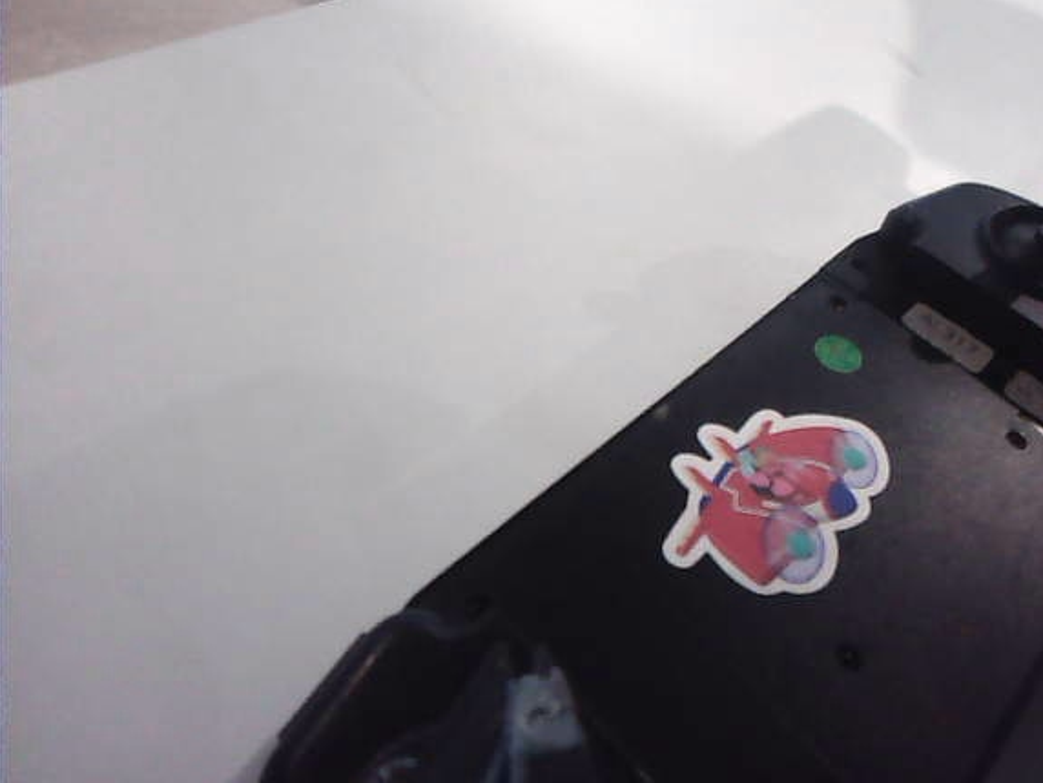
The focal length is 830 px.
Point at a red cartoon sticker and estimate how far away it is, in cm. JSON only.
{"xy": [783, 482], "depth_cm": 15.1}
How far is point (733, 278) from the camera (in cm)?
21.6
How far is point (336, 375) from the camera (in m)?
0.17
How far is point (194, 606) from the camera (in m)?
0.14
